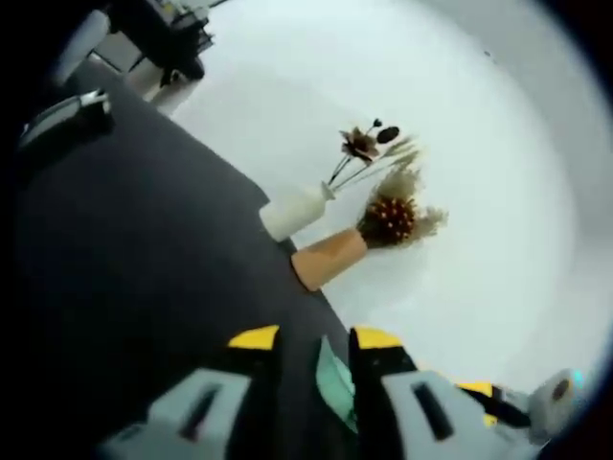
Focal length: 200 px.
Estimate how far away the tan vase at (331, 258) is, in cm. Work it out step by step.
Real size ≈ 7.0 cm
Endpoints: (320, 242), (340, 272)
Size in pixels = √((340 - 320)² + (272 - 242)²) = 36 px
Distance = focal length · real size / size in pixels = 200 · 7.0 / 36 = 38.9 cm
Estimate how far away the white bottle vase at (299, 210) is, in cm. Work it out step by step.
Real size ≈ 6.4 cm
Endpoints: (290, 195), (308, 225)
Size in pixels = √((308 - 290)² + (225 - 195)²) = 35 px
Distance = focal length · real size / size in pixels = 200 · 6.4 / 35 = 36.6 cm
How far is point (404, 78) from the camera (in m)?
0.519
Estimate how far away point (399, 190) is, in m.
0.417
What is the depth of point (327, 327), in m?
0.354
